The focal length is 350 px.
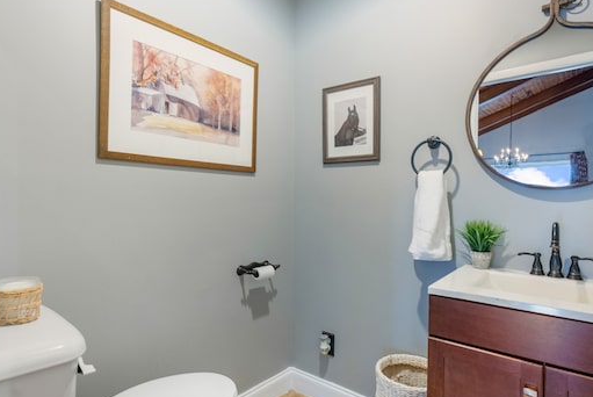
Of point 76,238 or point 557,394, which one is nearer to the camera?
point 557,394

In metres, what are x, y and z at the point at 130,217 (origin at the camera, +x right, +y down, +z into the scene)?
(-0.68, 0.08, 1.46)

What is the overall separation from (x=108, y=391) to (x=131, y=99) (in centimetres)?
115

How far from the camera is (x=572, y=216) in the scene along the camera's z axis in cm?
136

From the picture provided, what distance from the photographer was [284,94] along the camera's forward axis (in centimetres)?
214

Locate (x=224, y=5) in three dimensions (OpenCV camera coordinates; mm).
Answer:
(-362, -980, 1799)

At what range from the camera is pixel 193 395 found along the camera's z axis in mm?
1237

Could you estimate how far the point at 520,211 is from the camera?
4.81ft

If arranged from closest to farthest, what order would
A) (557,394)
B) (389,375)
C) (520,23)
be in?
(557,394), (520,23), (389,375)

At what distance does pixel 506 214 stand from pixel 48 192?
179 centimetres

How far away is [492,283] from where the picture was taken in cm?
143

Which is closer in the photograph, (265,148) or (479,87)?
(479,87)

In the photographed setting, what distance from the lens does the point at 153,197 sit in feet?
5.02

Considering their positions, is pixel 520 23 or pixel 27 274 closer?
pixel 27 274

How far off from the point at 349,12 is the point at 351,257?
1.36m

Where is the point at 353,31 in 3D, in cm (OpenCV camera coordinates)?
(32, -92, 195)

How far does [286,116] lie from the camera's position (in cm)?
215

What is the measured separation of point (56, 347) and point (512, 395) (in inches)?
50.0

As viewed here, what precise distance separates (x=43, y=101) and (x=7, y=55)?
161mm

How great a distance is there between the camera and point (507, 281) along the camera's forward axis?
140 centimetres

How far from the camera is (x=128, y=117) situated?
1.44 meters

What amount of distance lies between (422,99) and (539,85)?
0.47 m

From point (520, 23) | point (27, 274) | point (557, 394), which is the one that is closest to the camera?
point (557, 394)
